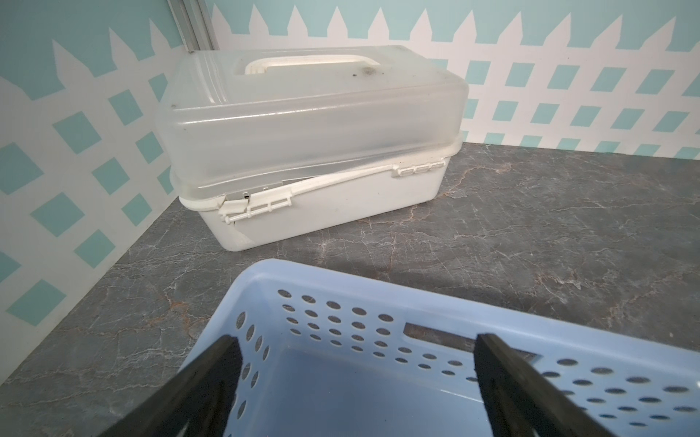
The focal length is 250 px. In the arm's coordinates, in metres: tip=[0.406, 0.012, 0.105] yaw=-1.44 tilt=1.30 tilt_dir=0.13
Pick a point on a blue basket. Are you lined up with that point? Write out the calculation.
Blue basket: at (336, 375)
Spot straight below the gripper: (353, 410)
Error right in the picture ≈ -0.012 m
Error up in the picture ≈ 0.019 m
Picture right, in the arm's axes = (cos(yaw), sin(yaw)) = (cos(-1.44), sin(-1.44)) = (0.130, -0.991)
Picture up, in the arm's axes = (-sin(yaw), cos(yaw)) = (0.991, 0.130)
Move = error right × picture right + error up × picture up = -0.012 × (0.130, -0.991) + 0.019 × (0.991, 0.130) = (0.017, 0.014) m
Target = tip + move = (0.406, 0.012) + (0.017, 0.014) = (0.423, 0.026) m
Distance to move = √(0.017² + 0.014²) = 0.022 m
Lined up (within 0.02 m)? 0.022 ≥ 0.02, so no
